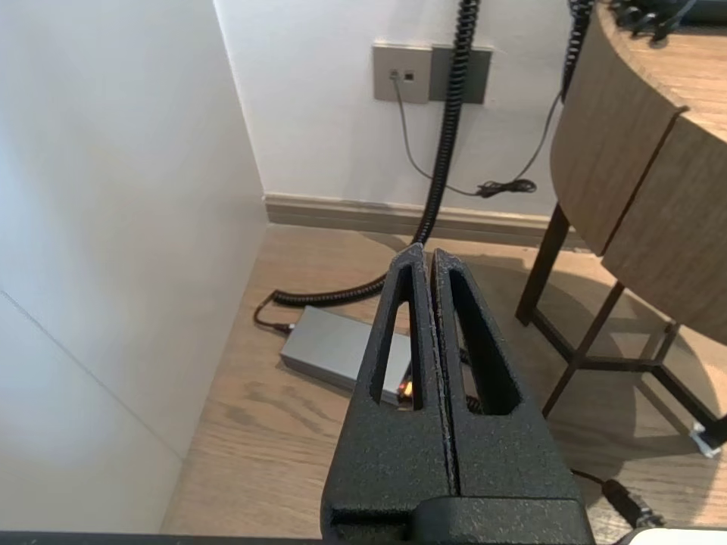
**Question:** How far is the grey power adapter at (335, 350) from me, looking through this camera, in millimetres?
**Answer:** 780 millimetres

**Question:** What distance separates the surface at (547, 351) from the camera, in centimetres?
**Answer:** 82.8 centimetres

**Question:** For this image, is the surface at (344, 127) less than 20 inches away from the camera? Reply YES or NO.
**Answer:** NO

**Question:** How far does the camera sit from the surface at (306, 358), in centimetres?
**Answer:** 78.2 centimetres

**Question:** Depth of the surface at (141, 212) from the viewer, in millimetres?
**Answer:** 580 millimetres

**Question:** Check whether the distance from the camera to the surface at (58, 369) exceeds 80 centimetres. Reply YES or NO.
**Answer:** NO

